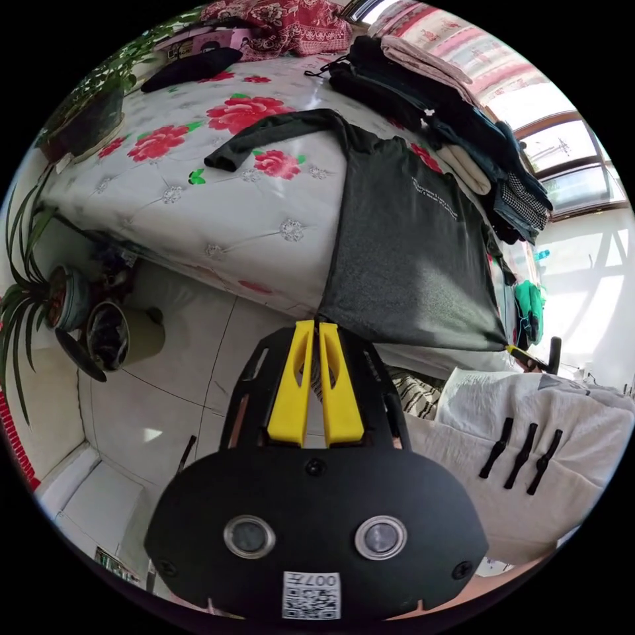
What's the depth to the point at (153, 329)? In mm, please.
Close to 742 mm.
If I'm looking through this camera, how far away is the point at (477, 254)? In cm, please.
It's roughly 43.9 cm from the lens.
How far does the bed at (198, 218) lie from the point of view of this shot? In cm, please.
Looks like 21.0 cm.
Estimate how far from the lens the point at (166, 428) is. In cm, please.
Somewhere near 80.1 cm.
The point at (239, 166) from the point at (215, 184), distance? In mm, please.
Roughly 53 mm in a straight line.
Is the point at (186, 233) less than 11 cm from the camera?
no
